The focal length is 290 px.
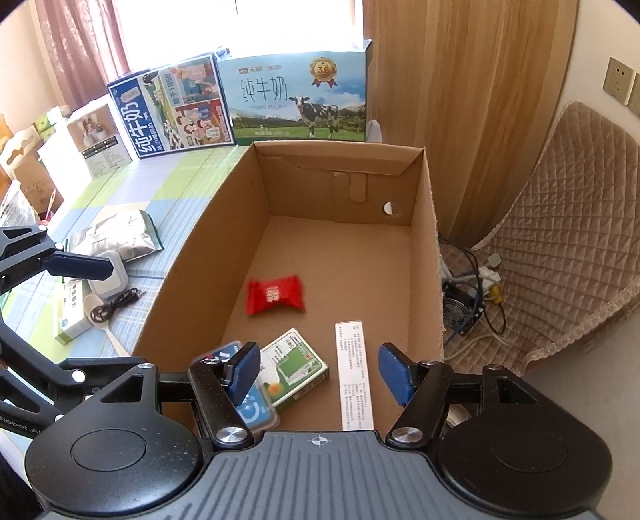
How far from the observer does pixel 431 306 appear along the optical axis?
0.210 m

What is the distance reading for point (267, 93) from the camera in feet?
1.508

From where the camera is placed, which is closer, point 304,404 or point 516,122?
point 304,404

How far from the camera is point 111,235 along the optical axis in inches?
14.96

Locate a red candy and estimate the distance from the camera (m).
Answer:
[274, 294], 0.339 m

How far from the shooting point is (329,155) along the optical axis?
12.78 inches

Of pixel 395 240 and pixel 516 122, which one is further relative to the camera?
pixel 516 122

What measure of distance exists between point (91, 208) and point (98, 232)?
0.769 feet

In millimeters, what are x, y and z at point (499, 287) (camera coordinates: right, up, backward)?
(462, -26, -647)

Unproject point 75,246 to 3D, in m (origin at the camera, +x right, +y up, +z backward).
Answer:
(-0.381, 0.048, -0.367)

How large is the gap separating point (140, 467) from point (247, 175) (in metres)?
0.331

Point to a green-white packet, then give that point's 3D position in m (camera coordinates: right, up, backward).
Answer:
(298, 366), at (-0.014, -0.082, -0.266)

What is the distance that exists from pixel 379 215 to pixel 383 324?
0.148 m

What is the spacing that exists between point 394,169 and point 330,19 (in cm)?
80.2

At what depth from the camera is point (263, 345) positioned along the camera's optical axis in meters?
0.315

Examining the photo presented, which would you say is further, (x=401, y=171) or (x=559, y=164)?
(x=559, y=164)

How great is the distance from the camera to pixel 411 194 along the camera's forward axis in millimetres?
345

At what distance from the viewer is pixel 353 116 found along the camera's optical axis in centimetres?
46.6

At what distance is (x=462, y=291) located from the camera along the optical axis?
23.74 inches
